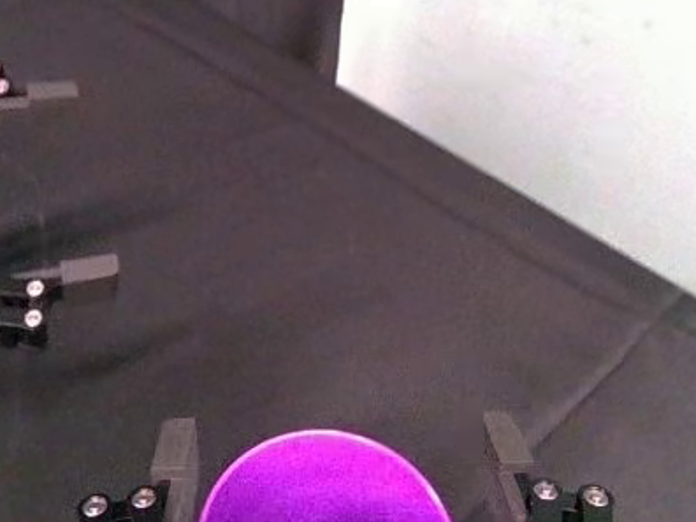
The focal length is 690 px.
Tell me the distance from the viewpoint to the nested purple cup at pixel (329, 521). (in inches) Roughly is fine. Leave out the unit.
8
What's the as-the-crow-flies distance from the nested purple cup at pixel (329, 521) to the wall at pixel (638, 9), in inches? Roughly is fine. Leave out the unit.
22
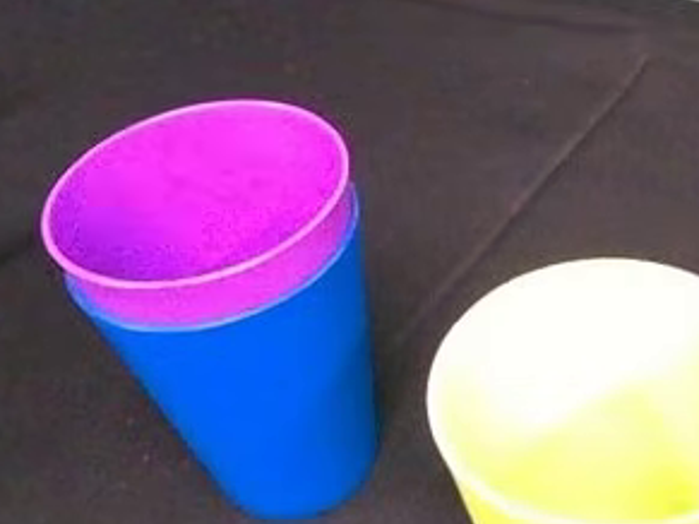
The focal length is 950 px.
Tell me the distance from the viewpoint to pixel (532, 147). (in inches) Roughly is fine. Leave out the unit.
14
What's the as-the-crow-flies distance from the upright yellow-green cup at pixel (611, 469) to pixel (532, 147), in inches? Roughly is fine. Leave out the unit.
7
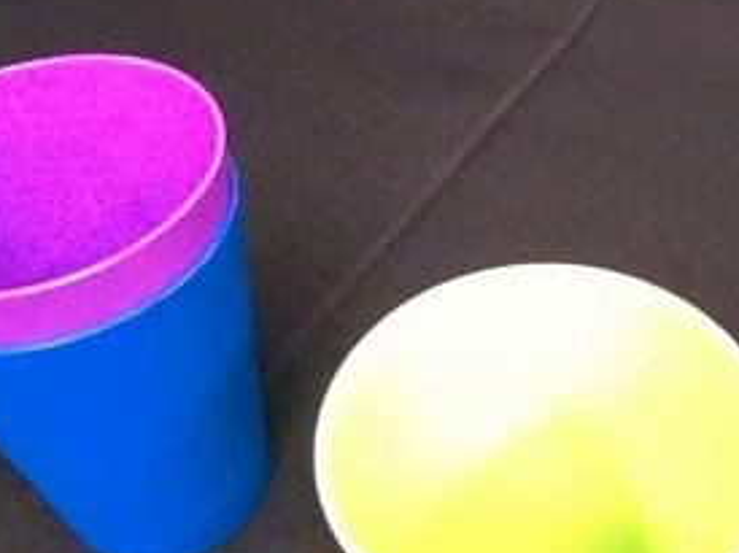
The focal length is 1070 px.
Tell me the distance from the viewpoint to pixel (173, 389). (in inches) Roughly is fine. Leave out the unit.
7
What's the as-the-crow-flies distance from the yellow-green cup at pixel (548, 486) to pixel (521, 31), in inches? Roughly is fine. Leave out the unit.
8
